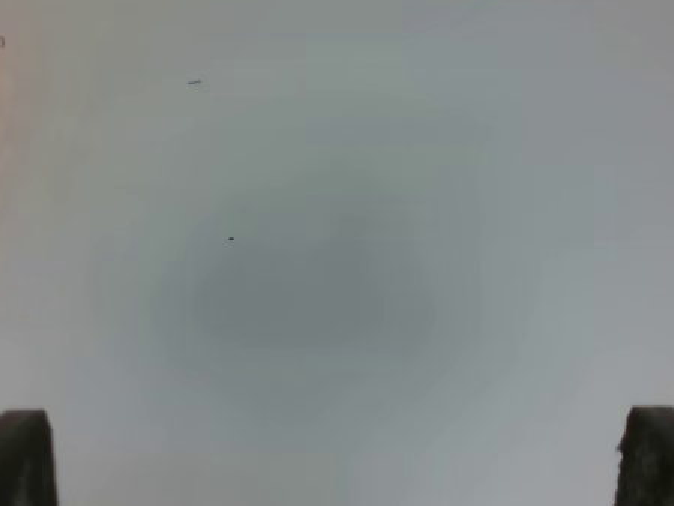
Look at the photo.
<question>In this picture, how far from the camera is the point at x=439, y=406? In inches, please. A rough figure will do.</question>
<answer>16 in</answer>
<question>In this picture, how far from the camera is the point at x=174, y=198? In inches, please. A rough figure will do.</question>
<answer>19 in</answer>
<question>In this picture, how far from the camera is the point at x=400, y=239? In inches, please. A rough figure will do.</question>
<answer>19 in</answer>
<question>In this picture, how far from the camera is the point at x=266, y=323? In inches, please. A rough figure will do.</question>
<answer>17 in</answer>
<question>In this picture, how far from the camera is the point at x=586, y=281? In inches, please. A rough figure will do.</question>
<answer>18 in</answer>
<question>In this picture, how far from the camera is the point at x=30, y=364? In inches, please. A rough figure will do.</question>
<answer>17 in</answer>
<question>At what distance from the camera does the point at x=174, y=280 appear? In inches, please. A rough figure will do.</question>
<answer>18 in</answer>
